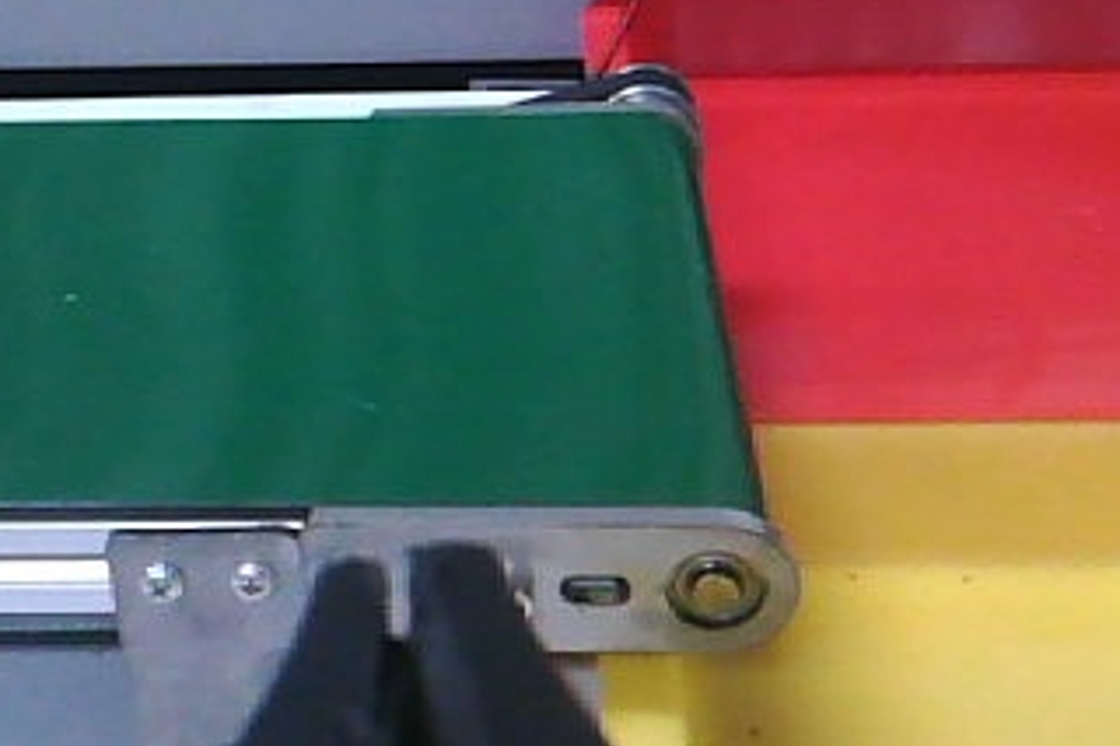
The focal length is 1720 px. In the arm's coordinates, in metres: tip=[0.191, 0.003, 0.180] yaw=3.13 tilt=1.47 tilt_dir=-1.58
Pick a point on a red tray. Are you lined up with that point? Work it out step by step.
Red tray: at (1104, 208)
Going straight down, the gripper lands: below the image
Gap right in the image ≈ 0.190 m
Gap up in the image ≈ 0.356 m
Image right, in the arm's axes = (cos(yaw), sin(yaw)) = (cos(3.13), sin(3.13)) = (-1.000, 0.012)
Image up, in the arm's axes = (-sin(yaw), cos(yaw)) = (-0.012, -1.000)
Move = gap right · image right + gap up · image up = 0.190 · (-1.000, 0.012) + 0.356 · (-0.012, -1.000) = (-0.194, -0.354) m
Goal = tip + move = (0.191, 0.003) + (-0.194, -0.354) = (-0.003, -0.351) m
Length of the move = √((-0.194)² + (-0.354)²) = 0.404 m
Lined up (within 0.02 m)? 0.404 ≥ 0.02, so no
